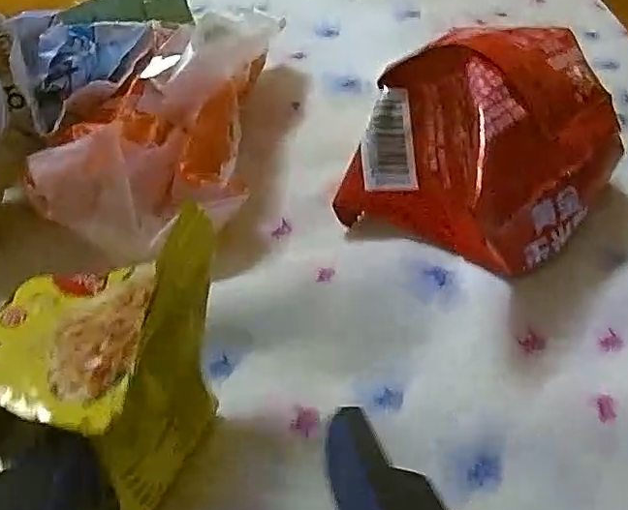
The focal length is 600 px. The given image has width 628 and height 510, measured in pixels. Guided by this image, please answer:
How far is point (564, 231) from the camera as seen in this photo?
0.462 ft

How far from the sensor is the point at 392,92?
0.156 meters

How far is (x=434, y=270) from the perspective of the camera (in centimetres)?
14.8

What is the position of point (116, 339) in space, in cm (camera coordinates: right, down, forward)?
(-3.5, 1.5, 10.0)

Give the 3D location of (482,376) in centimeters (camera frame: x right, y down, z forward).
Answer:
(3.8, 2.6, 12.6)

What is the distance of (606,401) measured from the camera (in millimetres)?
118

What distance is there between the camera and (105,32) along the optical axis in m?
0.159

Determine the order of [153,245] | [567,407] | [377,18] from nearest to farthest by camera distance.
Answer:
[567,407]
[153,245]
[377,18]

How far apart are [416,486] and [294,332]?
2.28 inches

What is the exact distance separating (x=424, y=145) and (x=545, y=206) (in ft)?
0.113

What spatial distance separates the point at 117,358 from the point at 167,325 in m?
0.011

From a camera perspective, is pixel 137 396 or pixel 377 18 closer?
pixel 137 396

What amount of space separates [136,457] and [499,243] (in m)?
0.089

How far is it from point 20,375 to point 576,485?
0.357ft

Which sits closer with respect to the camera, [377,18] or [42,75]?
[42,75]

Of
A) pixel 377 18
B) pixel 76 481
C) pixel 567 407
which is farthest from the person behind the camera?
pixel 377 18

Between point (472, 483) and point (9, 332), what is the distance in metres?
0.095

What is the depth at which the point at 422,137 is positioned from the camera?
5.86 inches

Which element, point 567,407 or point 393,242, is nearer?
point 567,407

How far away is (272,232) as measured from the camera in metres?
0.163

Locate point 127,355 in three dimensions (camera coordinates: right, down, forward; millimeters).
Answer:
(-32, 17, 98)

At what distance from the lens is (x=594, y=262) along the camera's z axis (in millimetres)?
143

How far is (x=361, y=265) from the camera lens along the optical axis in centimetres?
15.1
